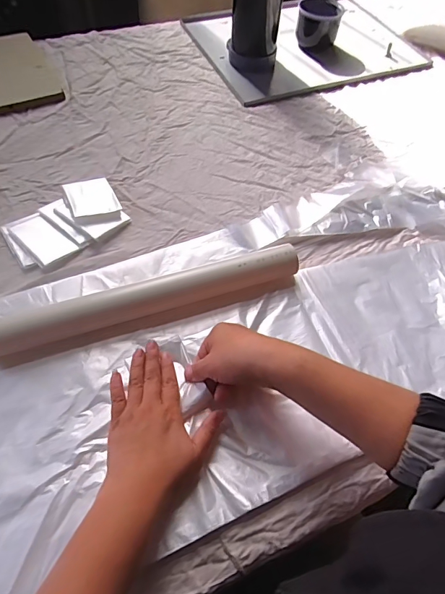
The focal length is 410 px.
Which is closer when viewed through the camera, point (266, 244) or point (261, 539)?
point (261, 539)

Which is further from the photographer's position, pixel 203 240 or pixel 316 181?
pixel 316 181

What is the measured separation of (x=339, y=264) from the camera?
518 millimetres

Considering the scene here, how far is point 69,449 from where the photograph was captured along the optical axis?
0.388 metres

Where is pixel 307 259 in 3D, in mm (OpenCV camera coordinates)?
(112, -49, 535)

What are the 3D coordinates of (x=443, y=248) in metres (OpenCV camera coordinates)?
(0.295, -0.065, 0.538)

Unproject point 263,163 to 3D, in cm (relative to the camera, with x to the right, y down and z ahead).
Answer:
(6.5, -21.1, 63.6)

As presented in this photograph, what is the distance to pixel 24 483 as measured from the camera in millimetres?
371

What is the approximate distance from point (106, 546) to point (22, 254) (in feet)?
1.166

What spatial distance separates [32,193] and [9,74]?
12.27 inches

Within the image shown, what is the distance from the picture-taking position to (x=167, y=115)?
0.690 m

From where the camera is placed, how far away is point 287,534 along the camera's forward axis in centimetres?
37.2

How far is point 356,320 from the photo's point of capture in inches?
18.91

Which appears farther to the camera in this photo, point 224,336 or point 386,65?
point 386,65

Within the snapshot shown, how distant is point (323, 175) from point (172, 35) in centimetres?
49.2

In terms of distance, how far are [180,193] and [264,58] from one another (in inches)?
15.23

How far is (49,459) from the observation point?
0.381 meters

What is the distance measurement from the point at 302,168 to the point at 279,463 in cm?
44.0

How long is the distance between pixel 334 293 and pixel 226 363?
19.7 cm

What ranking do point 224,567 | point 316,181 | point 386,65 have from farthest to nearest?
point 386,65, point 316,181, point 224,567

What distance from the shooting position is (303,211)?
0.556 meters

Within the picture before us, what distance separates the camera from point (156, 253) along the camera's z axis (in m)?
0.512

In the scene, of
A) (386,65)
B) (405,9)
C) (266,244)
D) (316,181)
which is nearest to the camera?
(266,244)
